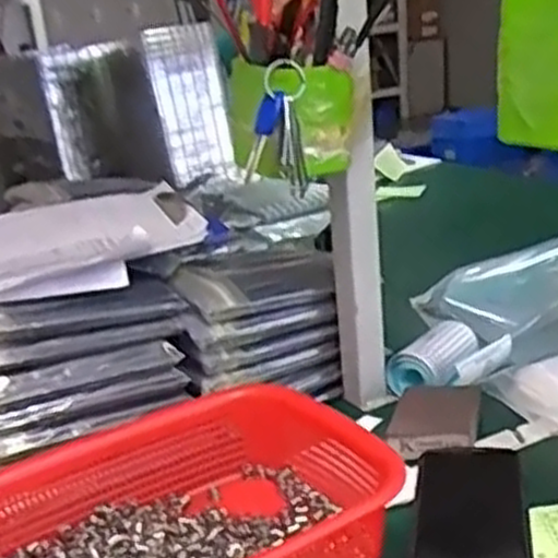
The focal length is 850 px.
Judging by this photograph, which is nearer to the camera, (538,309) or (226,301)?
(226,301)

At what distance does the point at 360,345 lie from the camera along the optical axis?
0.793 metres

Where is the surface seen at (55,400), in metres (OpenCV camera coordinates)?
(-0.183, 0.100, 0.699)

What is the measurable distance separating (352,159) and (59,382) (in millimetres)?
301

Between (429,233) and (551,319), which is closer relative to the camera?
(551,319)

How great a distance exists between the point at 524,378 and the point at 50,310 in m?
0.411

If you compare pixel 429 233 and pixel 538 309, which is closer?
pixel 538 309

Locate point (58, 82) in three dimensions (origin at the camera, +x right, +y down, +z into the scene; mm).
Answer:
(-513, -455, 2072)

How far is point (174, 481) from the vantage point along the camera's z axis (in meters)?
0.655

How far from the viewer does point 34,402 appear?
2.266 feet

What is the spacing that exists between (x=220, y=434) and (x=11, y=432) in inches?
6.66

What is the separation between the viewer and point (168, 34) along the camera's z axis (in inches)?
76.02

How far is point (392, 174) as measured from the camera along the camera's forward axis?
6.347 feet

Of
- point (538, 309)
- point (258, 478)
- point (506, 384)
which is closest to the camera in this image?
point (258, 478)

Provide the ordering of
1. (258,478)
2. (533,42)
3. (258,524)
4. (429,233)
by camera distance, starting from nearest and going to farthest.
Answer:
(533,42) → (258,524) → (258,478) → (429,233)

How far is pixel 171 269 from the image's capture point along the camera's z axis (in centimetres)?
78.2

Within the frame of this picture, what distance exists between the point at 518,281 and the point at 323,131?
13.61 inches

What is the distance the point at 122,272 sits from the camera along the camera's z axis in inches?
28.38

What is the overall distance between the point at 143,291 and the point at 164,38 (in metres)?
1.304

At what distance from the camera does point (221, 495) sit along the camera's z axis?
661mm

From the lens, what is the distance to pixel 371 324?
0.793 meters

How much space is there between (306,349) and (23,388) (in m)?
0.258

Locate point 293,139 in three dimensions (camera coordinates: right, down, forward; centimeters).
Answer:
(1.1, -10.4, 64.8)
